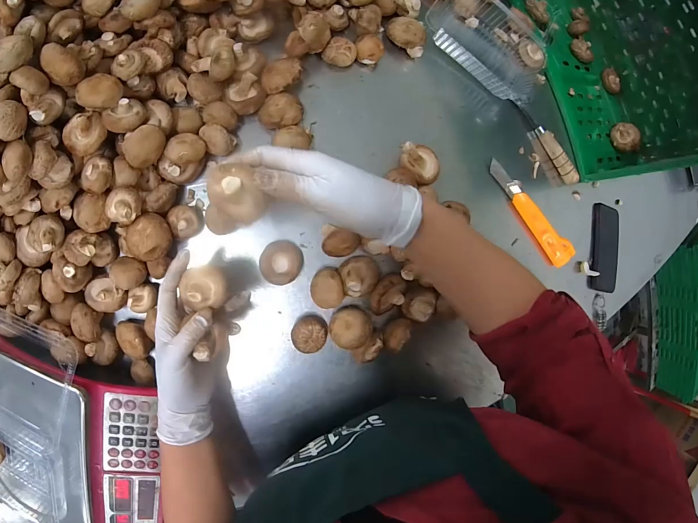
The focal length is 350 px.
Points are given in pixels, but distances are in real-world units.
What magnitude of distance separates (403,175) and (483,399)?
318mm

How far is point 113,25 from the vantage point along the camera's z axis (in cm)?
25.3

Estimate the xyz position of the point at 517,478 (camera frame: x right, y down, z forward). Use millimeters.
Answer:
(125, 141, 188)

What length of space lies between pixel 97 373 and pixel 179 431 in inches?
6.69

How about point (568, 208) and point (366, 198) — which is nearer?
point (366, 198)

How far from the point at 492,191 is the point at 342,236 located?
0.741ft

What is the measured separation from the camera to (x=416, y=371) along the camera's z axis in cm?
44.0

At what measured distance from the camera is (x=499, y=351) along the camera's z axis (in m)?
0.312

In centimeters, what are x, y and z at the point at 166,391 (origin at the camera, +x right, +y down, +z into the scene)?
(-16.8, 12.4, 28.4)

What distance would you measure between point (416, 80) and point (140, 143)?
34.4 cm

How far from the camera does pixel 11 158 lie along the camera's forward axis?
20.5 cm

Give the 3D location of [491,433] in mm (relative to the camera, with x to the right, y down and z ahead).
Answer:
(120, 129, 239)

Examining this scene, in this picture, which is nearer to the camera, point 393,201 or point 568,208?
point 393,201

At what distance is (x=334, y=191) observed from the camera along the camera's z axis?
255mm

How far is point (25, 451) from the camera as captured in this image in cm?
24.2

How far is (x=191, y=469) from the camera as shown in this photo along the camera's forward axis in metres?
0.286

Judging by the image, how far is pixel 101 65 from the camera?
262 millimetres

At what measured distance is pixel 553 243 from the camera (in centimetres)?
44.5

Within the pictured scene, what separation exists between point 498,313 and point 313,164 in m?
0.199

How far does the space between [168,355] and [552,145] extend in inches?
21.88
